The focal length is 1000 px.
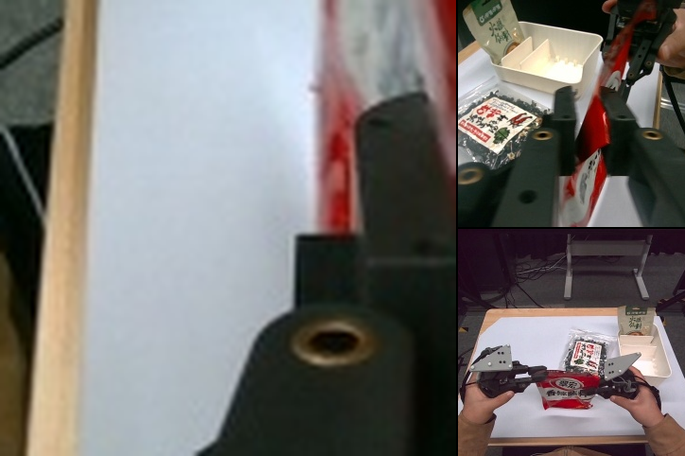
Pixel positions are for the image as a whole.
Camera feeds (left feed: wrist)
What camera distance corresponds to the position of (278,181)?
11.18 inches

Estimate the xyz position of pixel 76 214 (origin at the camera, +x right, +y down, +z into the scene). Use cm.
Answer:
(-4.3, -0.5, 29.6)

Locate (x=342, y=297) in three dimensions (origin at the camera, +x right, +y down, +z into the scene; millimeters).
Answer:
(10, 6, 90)

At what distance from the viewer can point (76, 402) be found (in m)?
0.262

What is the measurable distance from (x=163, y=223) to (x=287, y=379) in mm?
213

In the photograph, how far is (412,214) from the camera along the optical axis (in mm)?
85

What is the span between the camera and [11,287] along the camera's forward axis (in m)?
0.357

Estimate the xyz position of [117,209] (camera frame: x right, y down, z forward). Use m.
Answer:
(-0.030, -0.006, 0.287)

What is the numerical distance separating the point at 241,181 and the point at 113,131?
0.044 m

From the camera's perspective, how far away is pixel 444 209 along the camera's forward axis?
86 millimetres

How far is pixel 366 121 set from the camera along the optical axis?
10.6 centimetres

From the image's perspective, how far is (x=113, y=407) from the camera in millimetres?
256

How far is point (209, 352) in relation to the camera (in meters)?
0.260

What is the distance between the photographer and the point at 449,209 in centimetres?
8.6
